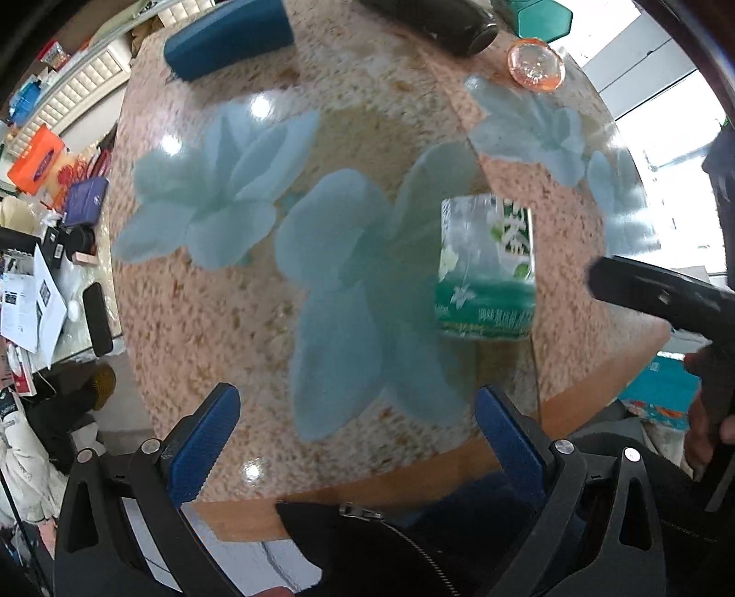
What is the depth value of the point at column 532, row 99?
8.1 in.

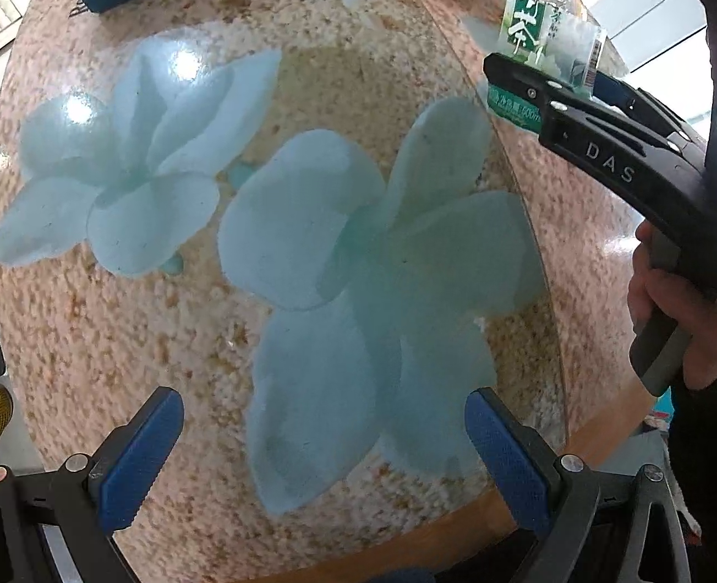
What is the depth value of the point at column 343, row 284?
6.2 in.

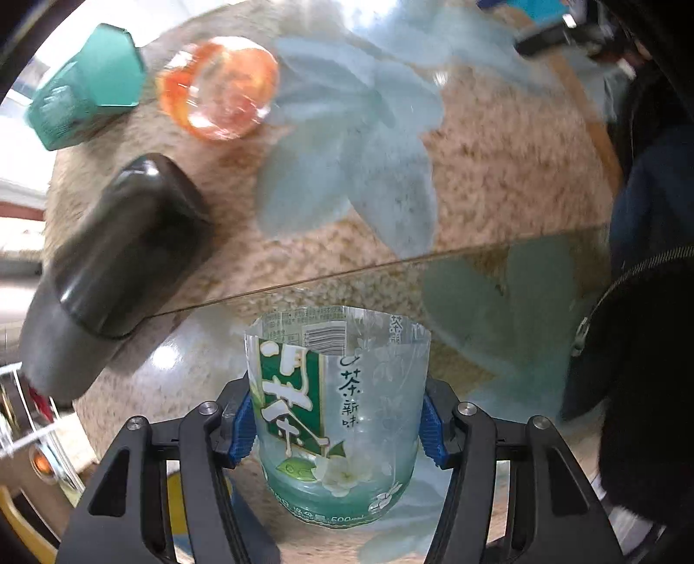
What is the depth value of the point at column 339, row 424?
2.4 in.

